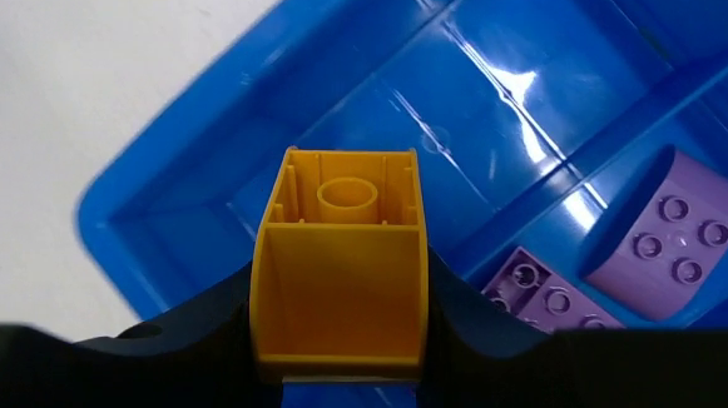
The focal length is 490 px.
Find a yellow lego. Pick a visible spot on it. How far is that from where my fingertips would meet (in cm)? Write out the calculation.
Where the fingertips would meet: pixel (352, 243), depth ~ 14.9 cm
Yellow lego: pixel (338, 295), depth ~ 9.8 cm
Ahead = object depth - fingertip depth = 9.8 - 14.9 = -5.1 cm
Right of the fingertips ~ -0.1 cm
Down from the fingertips ~ 0.5 cm
Straight-line distance = sqrt(ahead**2 + right**2 + down**2) = sqrt((-5.1)**2 + (-0.1)**2 + 0.5**2) = 5.1 cm
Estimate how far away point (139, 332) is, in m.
0.08
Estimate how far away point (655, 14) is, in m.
0.17
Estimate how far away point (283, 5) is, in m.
0.13
